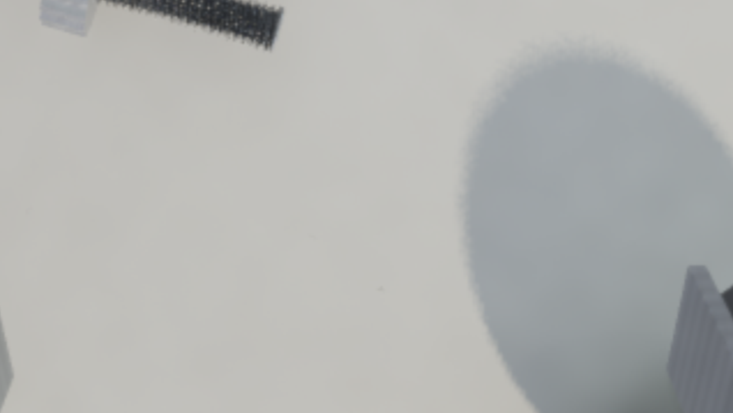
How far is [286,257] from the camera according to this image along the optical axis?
20.5cm

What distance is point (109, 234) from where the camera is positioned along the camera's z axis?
0.20m

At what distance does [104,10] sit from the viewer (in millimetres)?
181

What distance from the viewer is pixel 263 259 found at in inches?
8.05

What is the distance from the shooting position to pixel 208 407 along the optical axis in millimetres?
220

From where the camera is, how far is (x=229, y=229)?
20.1cm

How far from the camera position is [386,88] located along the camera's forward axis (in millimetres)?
190

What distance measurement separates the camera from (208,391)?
0.715 ft

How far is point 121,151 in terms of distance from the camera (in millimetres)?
193
